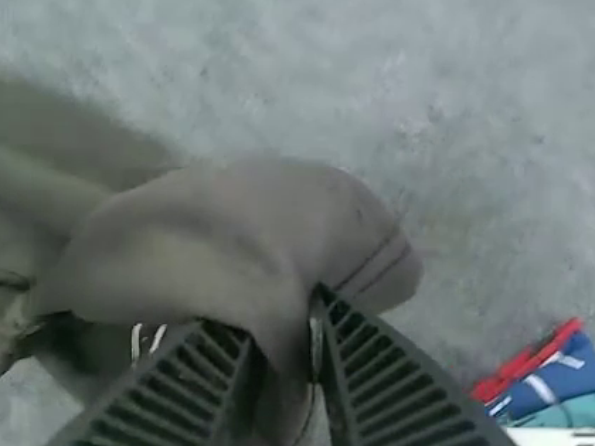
1. How far apart are the spot at pixel (155, 33) and the spot at pixel (558, 203) in real space, point to point? In cm, please.
26.3 centimeters
2. Which is the far one, the spot at pixel (301, 94) or the spot at pixel (254, 341)?
the spot at pixel (301, 94)
3. Depth comparison between the spot at pixel (155, 33) and the spot at pixel (574, 180): which is farther?
the spot at pixel (574, 180)
4. What's the 3D distance the spot at pixel (574, 180) to the spot at pixel (254, 341)? In cm, please.
34.2 centimeters
5. How far into the scene is the spot at pixel (558, 203), counting from the camera? In cm, please.
39.6 centimeters
6. How far from the camera would you say the spot at pixel (369, 122) is? In cm, please.
36.8 centimeters
